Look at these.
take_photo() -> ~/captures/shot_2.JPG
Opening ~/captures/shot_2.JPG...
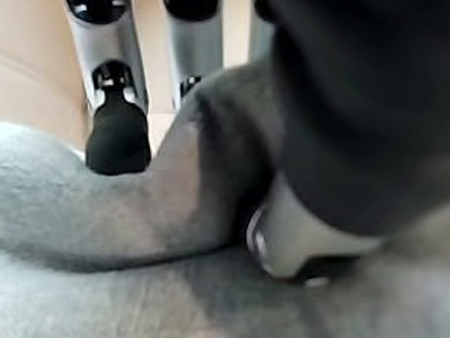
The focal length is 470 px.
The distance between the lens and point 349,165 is 67mm.
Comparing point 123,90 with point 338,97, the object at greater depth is point 123,90.
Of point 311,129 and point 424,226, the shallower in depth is point 311,129.
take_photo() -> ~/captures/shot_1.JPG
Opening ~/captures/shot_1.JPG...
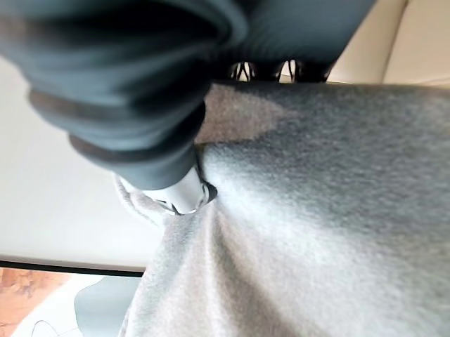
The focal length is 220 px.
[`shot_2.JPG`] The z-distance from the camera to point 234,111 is 95mm.
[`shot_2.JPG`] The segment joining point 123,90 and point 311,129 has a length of 99mm.
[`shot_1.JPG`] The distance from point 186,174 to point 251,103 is 46mm.
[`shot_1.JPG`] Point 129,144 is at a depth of 62mm.
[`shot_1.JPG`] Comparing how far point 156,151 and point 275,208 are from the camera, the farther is point 275,208.
